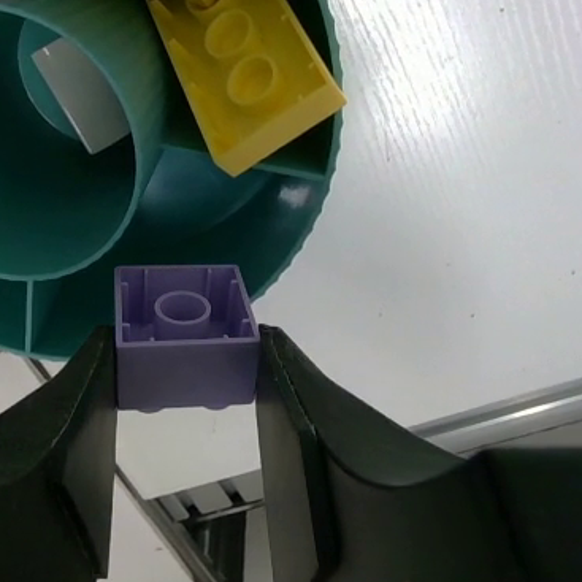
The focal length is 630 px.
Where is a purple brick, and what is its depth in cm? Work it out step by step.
Position in the image: (186, 333)
Endpoints: (186, 267), (188, 407)
Apparent size = sqrt((188 - 186)^2 + (407 - 267)^2) = 140 px
Physical size: about 3.2 cm
Distance from the camera = focal length * physical size / apparent size = 630 * 3.2 / 140 = 14.4 cm
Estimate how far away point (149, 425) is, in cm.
32.8
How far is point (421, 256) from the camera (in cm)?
26.5
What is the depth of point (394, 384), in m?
0.300
